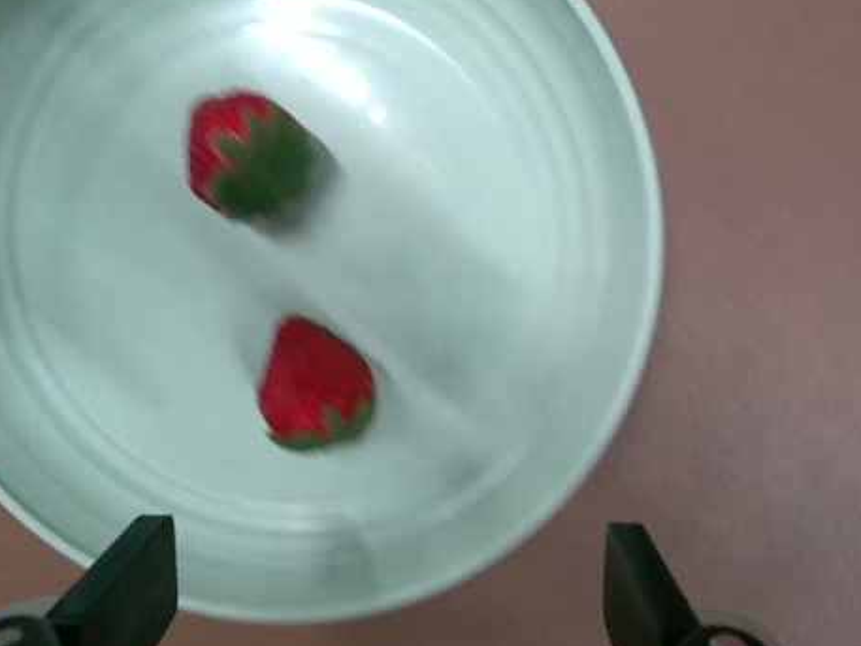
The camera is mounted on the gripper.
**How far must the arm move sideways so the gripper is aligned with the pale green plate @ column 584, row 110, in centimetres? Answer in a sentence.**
The TCP must translate sideways to align with the pale green plate, by 4.7cm to the right.

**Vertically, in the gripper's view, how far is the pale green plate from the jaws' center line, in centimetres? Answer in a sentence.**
The vertical component of the pale green plate's offset from the gripper axis, in the wrist image, is 10.5cm up.

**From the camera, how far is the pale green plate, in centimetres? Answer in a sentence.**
The distance from the camera to the pale green plate is 18.3cm.

